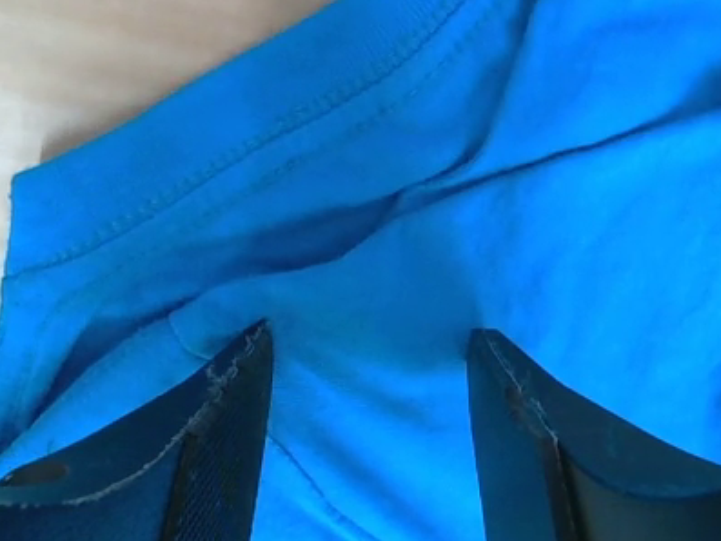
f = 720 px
Query: please estimate depth for the point at (x=89, y=59)
Use m. Roughly is fine. Leave out the unit.
Result: 0.12
Query: From where this photo was taken, how far away is the point at (x=367, y=518), in m? Roughly is fine. Leave out the unit.
Result: 0.17
Query: Tell me the distance between the camera and the point at (x=685, y=363). Use m. Roughly is fine. Leave out the unit.
Result: 0.17
Query: How far is the point at (x=527, y=153) from me, looking through this camera, in m? Roughly is fine. Leave out the unit.
Result: 0.14
Query: Tell me the distance between the camera and the point at (x=685, y=189). Use m. Roughly is fine. Leave out the unit.
Result: 0.15
Query: Compute the depth of the point at (x=157, y=106) in camera coordinates. Use m. Roughly is fine. Leave out the unit.
Result: 0.13
Query: Estimate how far from the lens the point at (x=631, y=218) is. Use m. Roughly is fine. Leave out the unit.
Result: 0.15
